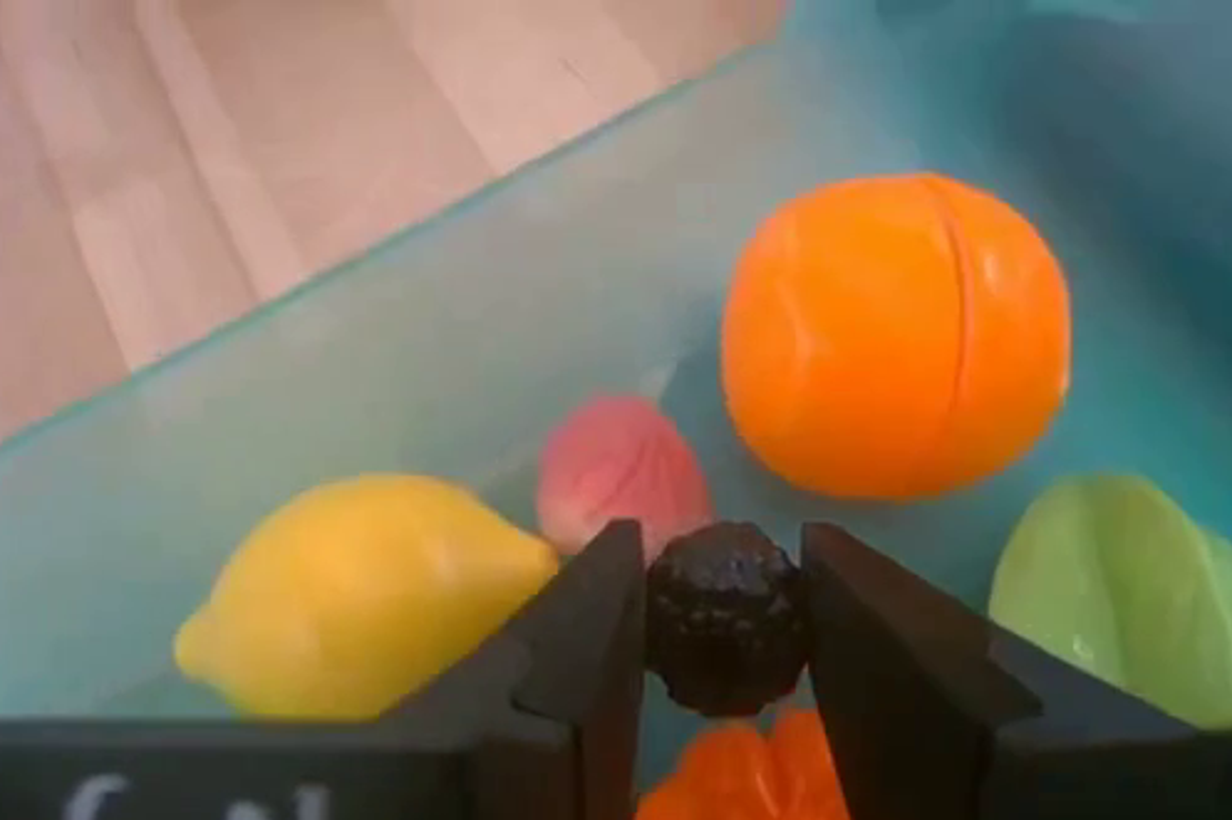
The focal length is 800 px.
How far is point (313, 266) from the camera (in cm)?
18.3
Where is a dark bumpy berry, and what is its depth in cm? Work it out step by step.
Position in the image: (727, 605)
Edges: (727, 523), (727, 714)
Apparent size = 714 - 523 = 191 px
Real size ≈ 2.3 cm
Depth = focal length × real size / apparent size = 800 × 2.3 / 191 = 9.6 cm
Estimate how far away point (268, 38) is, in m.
0.209
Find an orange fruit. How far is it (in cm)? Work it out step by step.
Position in the image: (898, 325)
Edges: (722, 336), (1069, 336)
Apparent size = 1069 - 722 = 347 px
Real size ≈ 5.2 cm
Depth = focal length × real size / apparent size = 800 × 5.2 / 347 = 12.0 cm
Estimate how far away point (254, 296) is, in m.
0.181
